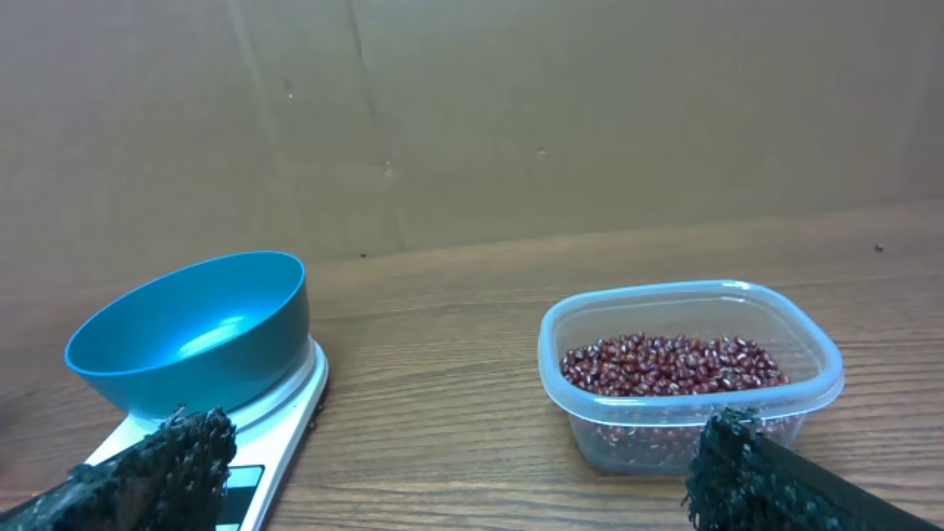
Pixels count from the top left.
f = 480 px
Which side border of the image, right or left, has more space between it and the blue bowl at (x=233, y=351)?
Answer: Right
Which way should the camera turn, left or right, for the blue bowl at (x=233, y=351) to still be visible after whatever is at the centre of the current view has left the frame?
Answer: Left
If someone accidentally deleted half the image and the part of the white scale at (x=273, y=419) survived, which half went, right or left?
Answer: Right
